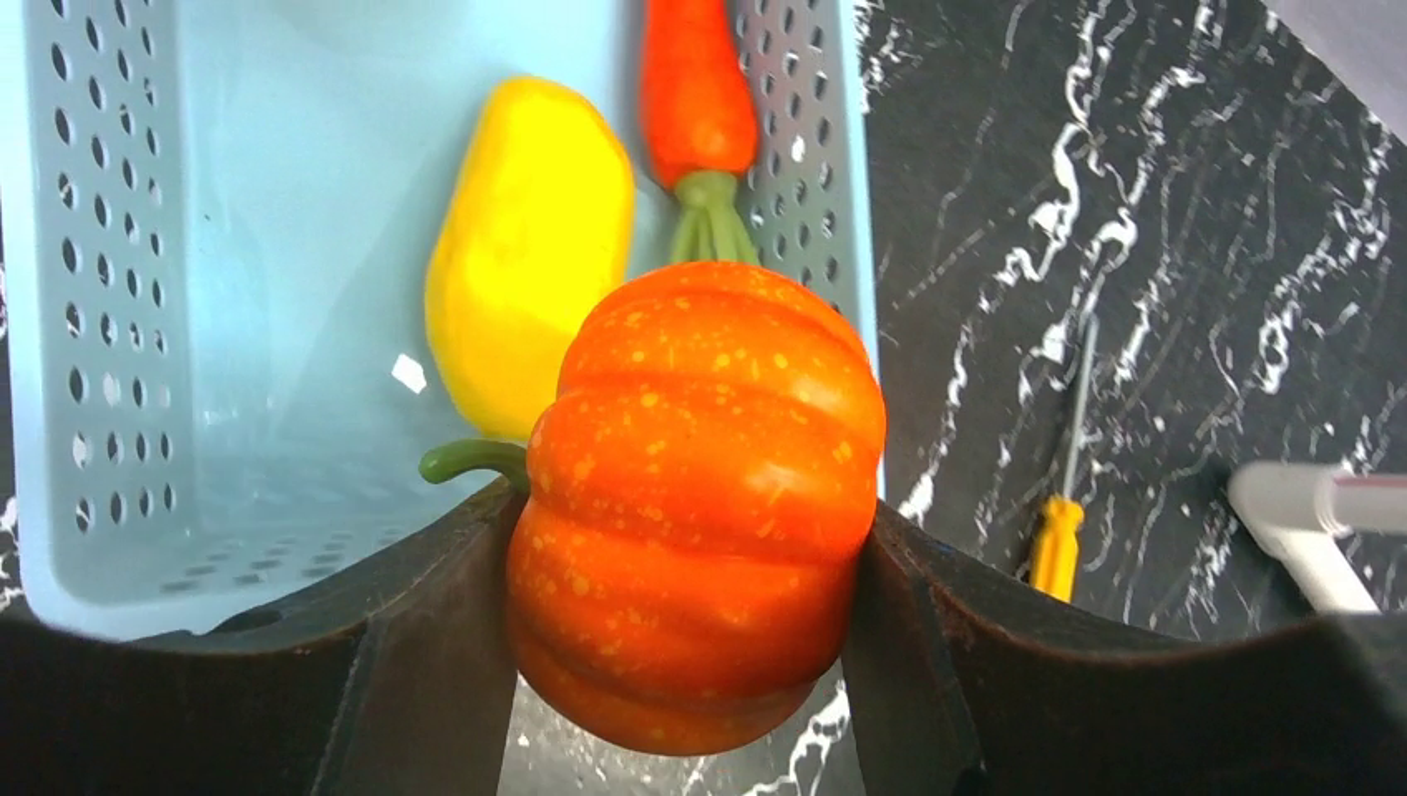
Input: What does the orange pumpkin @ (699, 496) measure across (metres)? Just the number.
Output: 0.050
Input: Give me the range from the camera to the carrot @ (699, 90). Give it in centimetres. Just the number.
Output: 25.0
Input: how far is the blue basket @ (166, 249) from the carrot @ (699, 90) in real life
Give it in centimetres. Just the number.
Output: 17.6
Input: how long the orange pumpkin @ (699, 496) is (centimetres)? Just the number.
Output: 7.8
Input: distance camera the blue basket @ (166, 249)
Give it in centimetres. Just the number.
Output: 21.3
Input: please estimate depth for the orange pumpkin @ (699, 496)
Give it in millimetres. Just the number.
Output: 93
